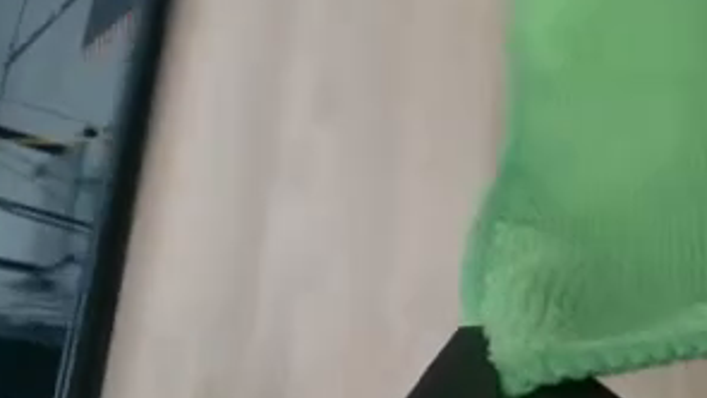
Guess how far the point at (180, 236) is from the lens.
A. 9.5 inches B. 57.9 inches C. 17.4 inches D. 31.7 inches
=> C. 17.4 inches
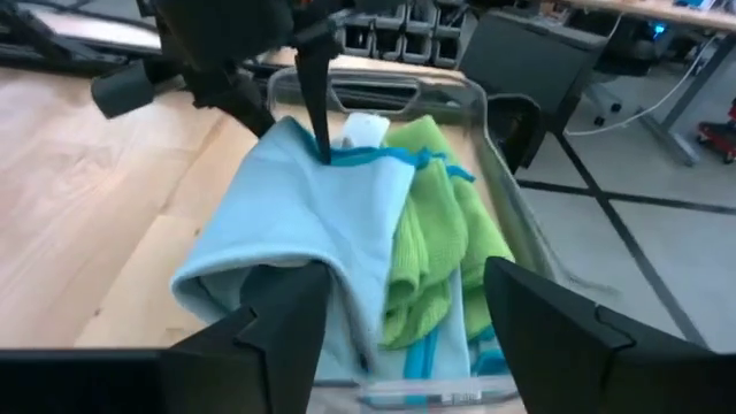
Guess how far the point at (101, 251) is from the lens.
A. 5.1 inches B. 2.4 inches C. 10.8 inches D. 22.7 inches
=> C. 10.8 inches
